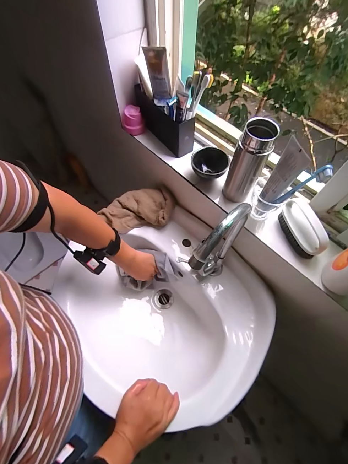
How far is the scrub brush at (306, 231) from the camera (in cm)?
45.1
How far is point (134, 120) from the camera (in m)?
0.575
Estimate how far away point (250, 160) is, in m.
0.421
